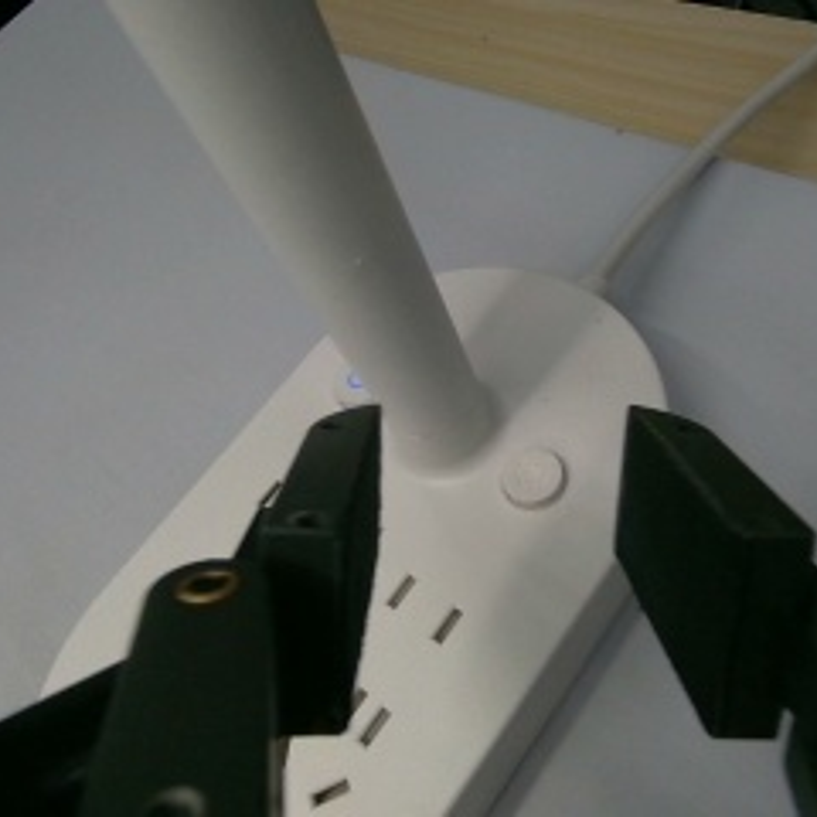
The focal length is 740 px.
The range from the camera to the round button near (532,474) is 16.0 cm.
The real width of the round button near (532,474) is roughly 1.4 cm.
